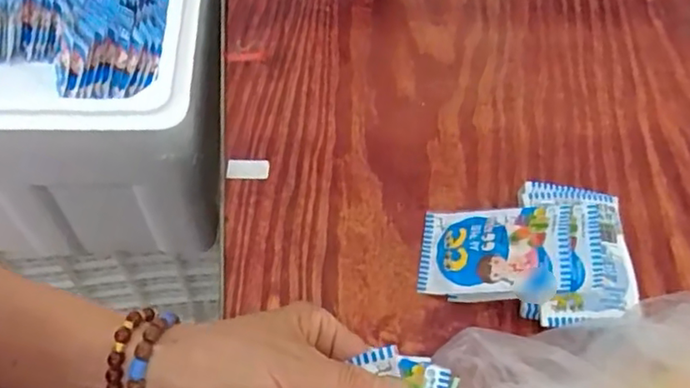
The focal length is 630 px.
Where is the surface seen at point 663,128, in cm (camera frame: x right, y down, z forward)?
(27.0, -5.5, 53.5)

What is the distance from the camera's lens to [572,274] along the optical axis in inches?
16.38

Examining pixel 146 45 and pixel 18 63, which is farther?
pixel 18 63

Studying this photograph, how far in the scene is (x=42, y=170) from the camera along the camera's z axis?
1.779 feet

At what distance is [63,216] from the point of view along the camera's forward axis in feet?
1.963

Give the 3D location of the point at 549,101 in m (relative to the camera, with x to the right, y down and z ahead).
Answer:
(0.178, -0.081, 0.551)

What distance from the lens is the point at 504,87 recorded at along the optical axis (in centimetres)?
55.4

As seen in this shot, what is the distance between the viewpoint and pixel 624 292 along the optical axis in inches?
16.91

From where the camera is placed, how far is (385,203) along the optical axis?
486 millimetres

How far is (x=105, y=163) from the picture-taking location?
21.34 inches

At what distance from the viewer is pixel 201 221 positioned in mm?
638

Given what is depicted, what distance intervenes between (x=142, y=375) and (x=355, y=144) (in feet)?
0.879

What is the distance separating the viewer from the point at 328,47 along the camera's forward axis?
0.566 meters

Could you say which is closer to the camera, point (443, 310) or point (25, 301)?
point (25, 301)

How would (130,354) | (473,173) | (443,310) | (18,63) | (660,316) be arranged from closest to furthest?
(130,354) < (660,316) < (443,310) < (473,173) < (18,63)

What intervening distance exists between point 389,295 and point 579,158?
0.203 metres

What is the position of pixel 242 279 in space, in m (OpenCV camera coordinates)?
(-0.073, 0.061, 0.453)

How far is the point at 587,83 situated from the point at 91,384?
0.467m

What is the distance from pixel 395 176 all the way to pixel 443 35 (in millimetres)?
171

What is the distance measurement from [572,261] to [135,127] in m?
0.344

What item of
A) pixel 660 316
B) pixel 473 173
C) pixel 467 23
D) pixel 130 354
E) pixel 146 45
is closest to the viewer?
pixel 130 354

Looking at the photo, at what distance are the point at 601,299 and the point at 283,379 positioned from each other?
0.233m
